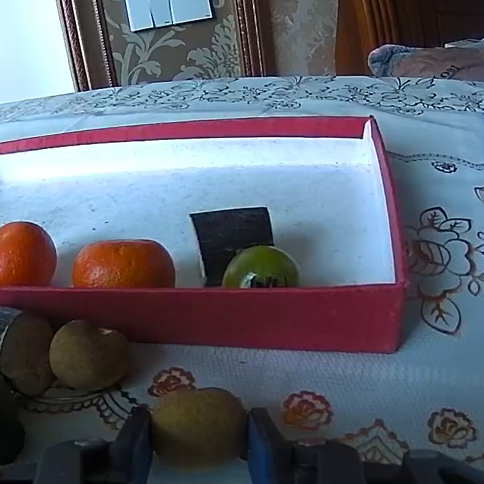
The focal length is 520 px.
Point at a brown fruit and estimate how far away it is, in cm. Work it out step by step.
Pixel: (89, 357)
Edge pixels: (49, 345), (127, 370)
Size in pixels = √((127 - 49)² + (370 - 345)²) = 82 px
Physical size ≈ 3.2 cm
Distance = focal length × physical size / size in pixels = 520 × 3.2 / 82 = 20.3 cm
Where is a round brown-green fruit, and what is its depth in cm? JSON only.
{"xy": [200, 429], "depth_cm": 13.3}
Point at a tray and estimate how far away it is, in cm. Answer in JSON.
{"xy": [318, 174], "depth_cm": 32.7}
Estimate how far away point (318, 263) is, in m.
0.247
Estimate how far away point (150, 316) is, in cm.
20.3
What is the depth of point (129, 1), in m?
0.884
